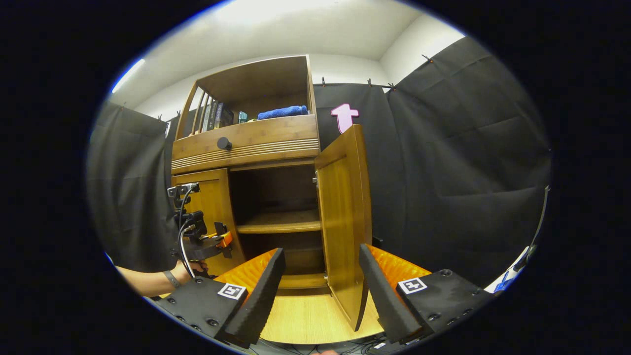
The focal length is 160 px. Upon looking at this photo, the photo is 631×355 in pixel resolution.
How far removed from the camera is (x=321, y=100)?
102.9cm

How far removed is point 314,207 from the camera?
810mm

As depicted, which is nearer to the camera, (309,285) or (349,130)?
(349,130)

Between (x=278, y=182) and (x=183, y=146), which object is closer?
(x=183, y=146)

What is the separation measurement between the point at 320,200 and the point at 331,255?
17.9 centimetres

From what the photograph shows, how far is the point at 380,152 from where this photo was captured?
1.017 m

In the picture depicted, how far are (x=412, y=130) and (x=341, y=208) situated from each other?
1.030m

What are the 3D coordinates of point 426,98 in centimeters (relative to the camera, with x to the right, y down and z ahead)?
(74.9, -64.1, 74.2)

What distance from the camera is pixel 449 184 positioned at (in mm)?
682

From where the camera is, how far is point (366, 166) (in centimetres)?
17.6

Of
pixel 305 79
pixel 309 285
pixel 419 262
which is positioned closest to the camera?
pixel 309 285

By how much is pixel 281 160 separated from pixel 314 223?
0.262 m

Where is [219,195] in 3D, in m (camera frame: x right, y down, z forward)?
(-0.319, 0.054, 0.445)

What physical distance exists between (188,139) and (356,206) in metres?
0.641

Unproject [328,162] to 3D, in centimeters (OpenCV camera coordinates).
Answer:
(2.4, -4.3, 31.7)

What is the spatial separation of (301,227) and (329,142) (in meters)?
0.700

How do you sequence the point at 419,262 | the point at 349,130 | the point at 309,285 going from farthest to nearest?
1. the point at 419,262
2. the point at 309,285
3. the point at 349,130

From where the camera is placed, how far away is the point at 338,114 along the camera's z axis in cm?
101.3

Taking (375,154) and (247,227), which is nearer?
(247,227)

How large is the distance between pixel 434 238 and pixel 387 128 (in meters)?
0.939

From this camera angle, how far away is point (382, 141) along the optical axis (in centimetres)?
102.2

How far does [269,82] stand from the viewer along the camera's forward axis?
2.165 ft

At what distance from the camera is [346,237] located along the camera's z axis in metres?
0.242
